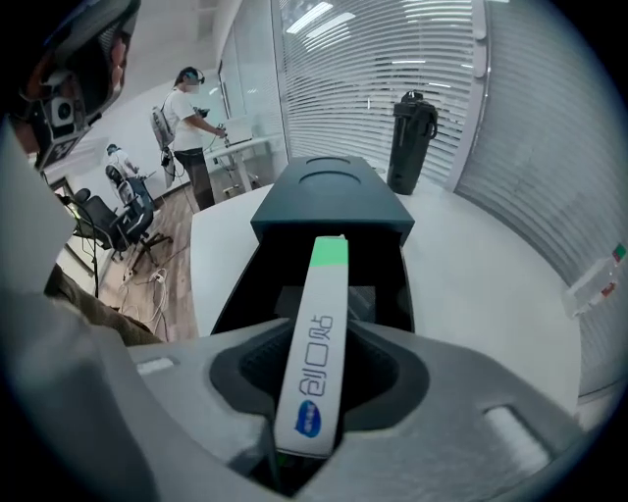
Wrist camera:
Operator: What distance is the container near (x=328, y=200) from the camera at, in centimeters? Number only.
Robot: 14.8
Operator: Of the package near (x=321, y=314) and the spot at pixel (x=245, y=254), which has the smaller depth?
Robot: package near (x=321, y=314)
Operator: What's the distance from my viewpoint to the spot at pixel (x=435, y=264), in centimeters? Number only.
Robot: 16.3
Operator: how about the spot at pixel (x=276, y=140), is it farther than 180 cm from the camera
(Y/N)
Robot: N.
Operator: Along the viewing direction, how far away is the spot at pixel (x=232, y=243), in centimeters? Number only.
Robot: 20.4
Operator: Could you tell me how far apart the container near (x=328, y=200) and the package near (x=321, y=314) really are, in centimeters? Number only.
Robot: 11.1
